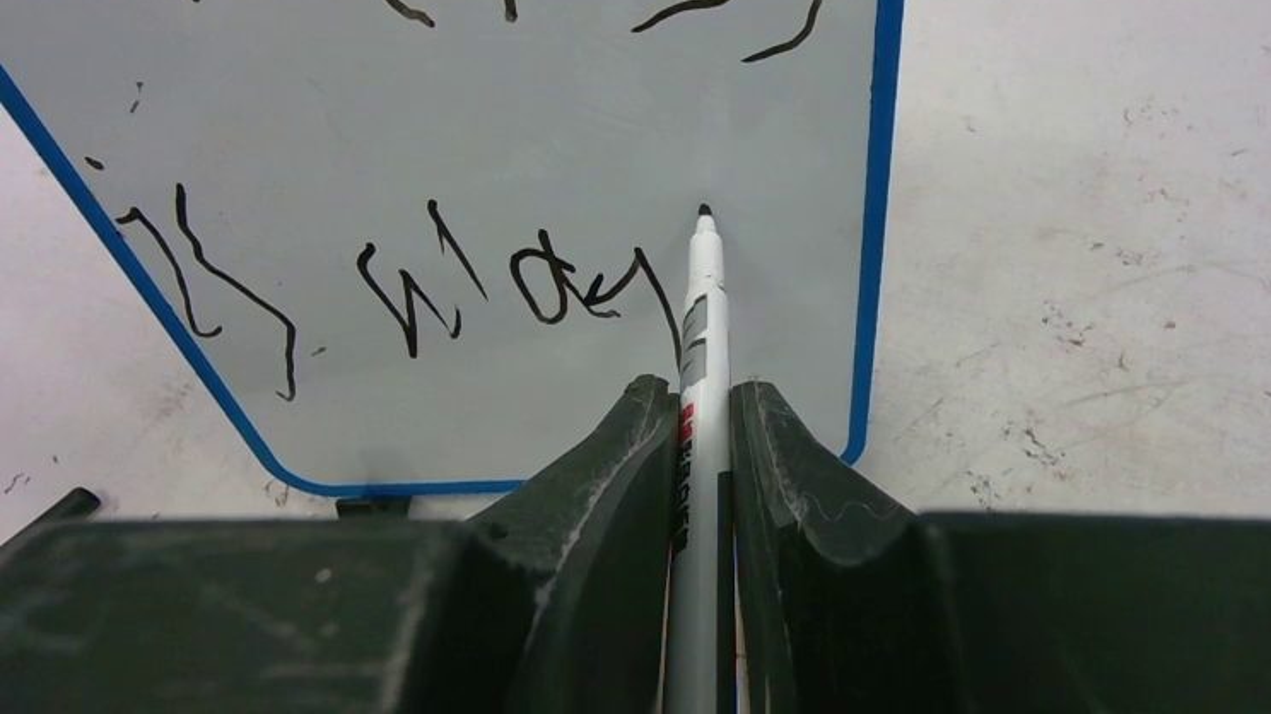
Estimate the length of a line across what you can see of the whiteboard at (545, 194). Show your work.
Physical size ≈ 21.1 cm
Edges: (72, 194), (884, 194)
Size in pixels = 884 - 72 = 812 px
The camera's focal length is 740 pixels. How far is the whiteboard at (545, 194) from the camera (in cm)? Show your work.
Distance = focal length · physical size / size in pixels = 740 · 21.1 / 812 = 19.2 cm
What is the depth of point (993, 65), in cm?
39.9
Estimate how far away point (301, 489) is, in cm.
26.9
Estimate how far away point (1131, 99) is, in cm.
37.8
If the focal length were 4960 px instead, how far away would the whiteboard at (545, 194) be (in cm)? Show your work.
Distance = focal length · physical size / size in pixels = 4960 · 21.1 / 812 = 128.9 cm
